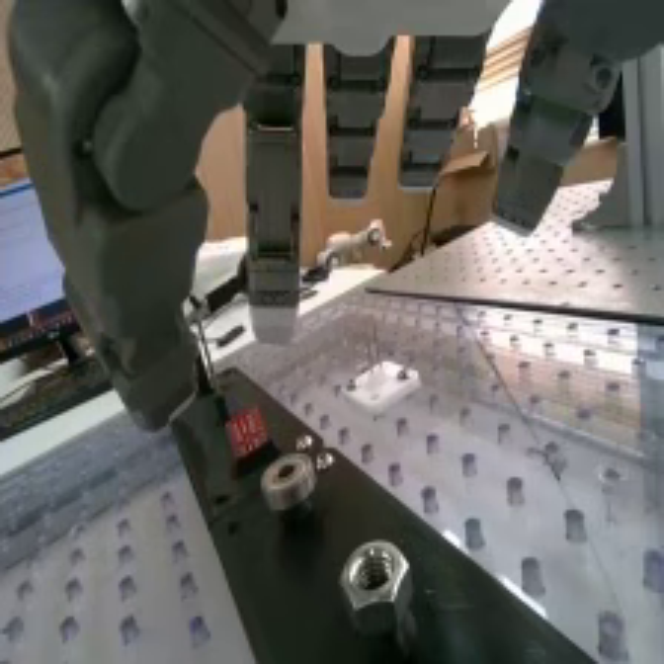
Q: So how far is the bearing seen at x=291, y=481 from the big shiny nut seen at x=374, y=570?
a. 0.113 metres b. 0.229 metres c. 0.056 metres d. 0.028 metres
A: c. 0.056 metres
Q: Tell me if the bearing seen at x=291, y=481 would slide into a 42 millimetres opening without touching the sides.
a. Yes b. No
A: a. Yes
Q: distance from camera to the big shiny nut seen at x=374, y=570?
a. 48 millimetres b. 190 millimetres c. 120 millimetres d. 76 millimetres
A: c. 120 millimetres
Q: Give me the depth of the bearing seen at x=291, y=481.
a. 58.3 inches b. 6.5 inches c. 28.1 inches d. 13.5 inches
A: b. 6.5 inches
